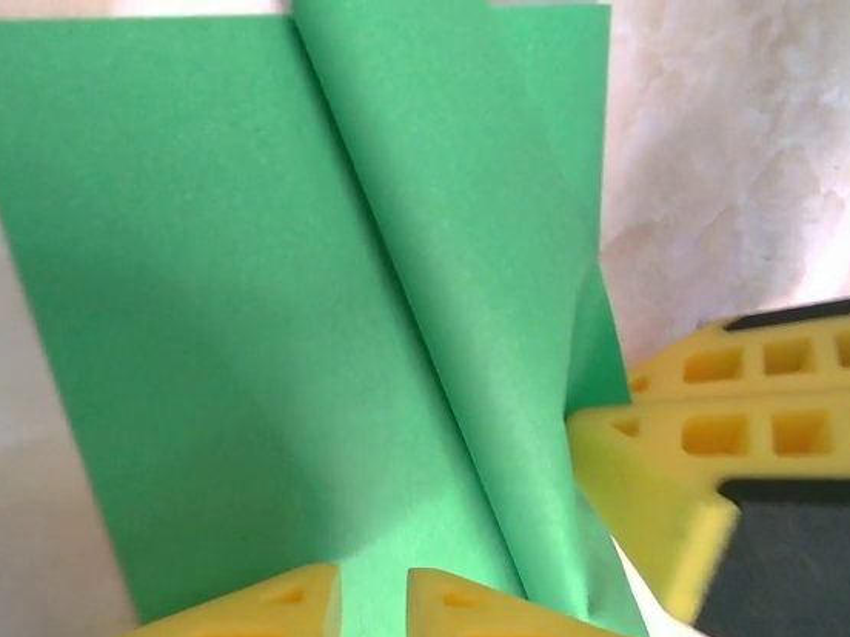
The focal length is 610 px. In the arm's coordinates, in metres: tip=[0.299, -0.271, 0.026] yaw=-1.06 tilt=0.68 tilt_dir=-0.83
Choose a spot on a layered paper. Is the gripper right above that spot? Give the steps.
Layered paper: pixel (274, 308)
Spot straight below the gripper: (344, 569)
Offset right in the image: about -0.010 m
Offset up in the image: about 0.044 m
Image right, in the arm's axes = (cos(yaw), sin(yaw)) = (cos(-1.06), sin(-1.06)) = (0.489, -0.872)
Image up, in the arm's axes = (-sin(yaw), cos(yaw)) = (0.872, 0.489)
Move = offset right * image right + offset up * image up = -0.010 * (0.489, -0.872) + 0.044 * (0.872, 0.489) = (0.033, 0.030) m
Target = tip + move = (0.299, -0.271) + (0.033, 0.030) = (0.332, -0.241) m
Distance to move = sqrt(0.033^2 + 0.030^2) = 0.045 m
Lined up (within 0.02 m)? 0.045 >= 0.02, so no
